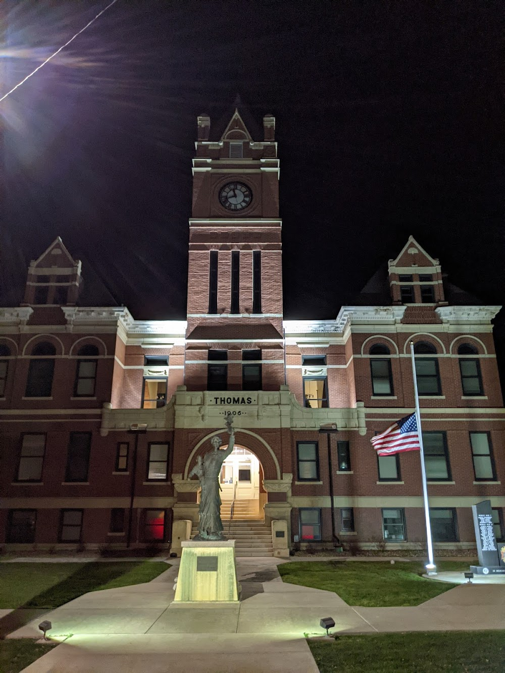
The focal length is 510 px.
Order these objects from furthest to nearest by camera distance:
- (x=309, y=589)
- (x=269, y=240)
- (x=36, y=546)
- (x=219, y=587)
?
(x=269, y=240), (x=36, y=546), (x=309, y=589), (x=219, y=587)

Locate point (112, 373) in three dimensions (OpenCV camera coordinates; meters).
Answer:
(-8.25, 2.18, 30.25)

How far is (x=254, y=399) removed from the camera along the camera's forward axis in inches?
1143

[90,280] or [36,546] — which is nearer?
[36,546]

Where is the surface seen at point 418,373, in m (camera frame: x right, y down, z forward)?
(9.96, 2.24, 30.64)

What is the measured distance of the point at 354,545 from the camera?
27.4m

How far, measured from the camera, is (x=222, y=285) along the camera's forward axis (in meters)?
32.3

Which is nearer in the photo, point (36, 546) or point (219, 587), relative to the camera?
point (219, 587)

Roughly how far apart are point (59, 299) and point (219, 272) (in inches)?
402

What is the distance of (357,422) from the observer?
96.4ft

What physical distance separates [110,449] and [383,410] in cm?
1578

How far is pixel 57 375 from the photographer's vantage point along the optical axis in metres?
30.4

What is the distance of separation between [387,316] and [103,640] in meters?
24.7

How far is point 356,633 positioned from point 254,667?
124 inches

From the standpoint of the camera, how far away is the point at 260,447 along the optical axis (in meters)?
28.3

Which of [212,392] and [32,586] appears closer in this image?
[32,586]

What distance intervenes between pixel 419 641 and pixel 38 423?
24881 mm

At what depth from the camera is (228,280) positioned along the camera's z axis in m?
32.5

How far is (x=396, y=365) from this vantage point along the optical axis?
3067cm

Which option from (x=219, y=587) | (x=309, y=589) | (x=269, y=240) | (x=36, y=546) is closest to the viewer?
(x=219, y=587)

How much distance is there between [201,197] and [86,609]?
26.3 meters

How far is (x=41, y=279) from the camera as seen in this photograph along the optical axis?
32.8 m

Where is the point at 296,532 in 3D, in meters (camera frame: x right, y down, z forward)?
(2.38, 10.57, 27.62)
